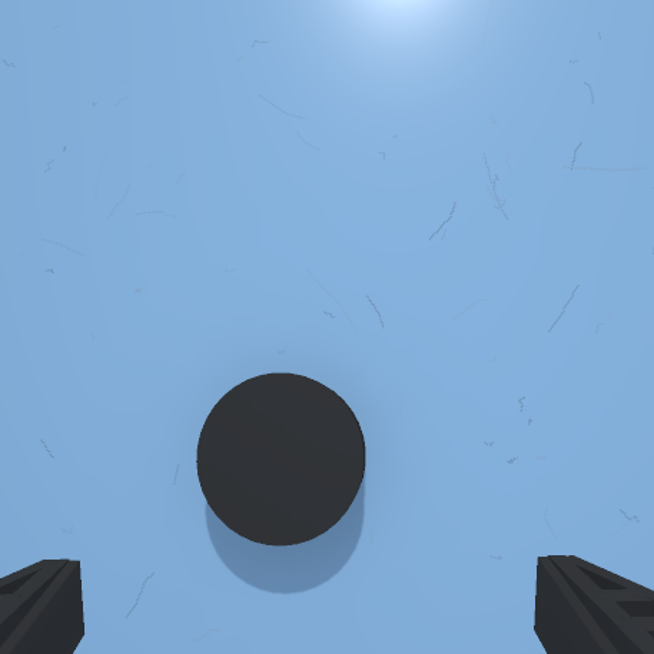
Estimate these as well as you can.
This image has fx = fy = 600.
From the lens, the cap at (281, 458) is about 0.161 m away.
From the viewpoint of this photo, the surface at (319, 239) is 0.184 m away.
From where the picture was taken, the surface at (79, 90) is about 0.201 m away.
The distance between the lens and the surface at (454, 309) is 0.176 m.
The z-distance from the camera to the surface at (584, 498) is 0.164 m.
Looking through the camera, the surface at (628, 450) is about 0.165 m away.
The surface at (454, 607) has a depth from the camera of 0.163 m.
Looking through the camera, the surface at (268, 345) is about 0.180 m away.
